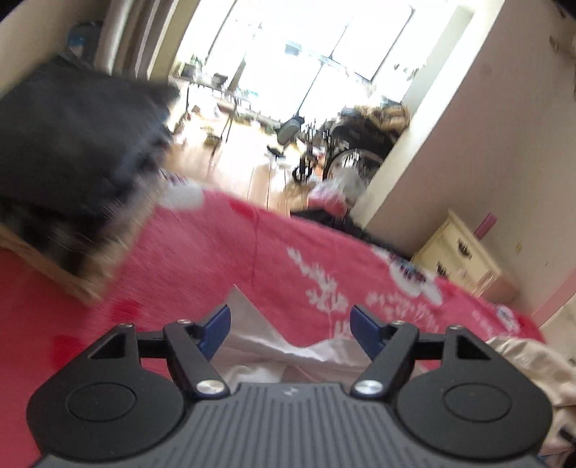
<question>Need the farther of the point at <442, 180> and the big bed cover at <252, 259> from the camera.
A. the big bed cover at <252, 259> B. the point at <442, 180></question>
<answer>B</answer>
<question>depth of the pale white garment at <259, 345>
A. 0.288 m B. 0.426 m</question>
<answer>A</answer>
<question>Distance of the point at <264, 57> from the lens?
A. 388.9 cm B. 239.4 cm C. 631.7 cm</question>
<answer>B</answer>
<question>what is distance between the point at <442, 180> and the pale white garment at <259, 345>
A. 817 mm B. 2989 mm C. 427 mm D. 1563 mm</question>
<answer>D</answer>
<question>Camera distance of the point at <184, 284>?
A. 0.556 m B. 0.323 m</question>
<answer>B</answer>
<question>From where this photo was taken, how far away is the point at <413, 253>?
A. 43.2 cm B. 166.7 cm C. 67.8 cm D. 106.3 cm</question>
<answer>B</answer>
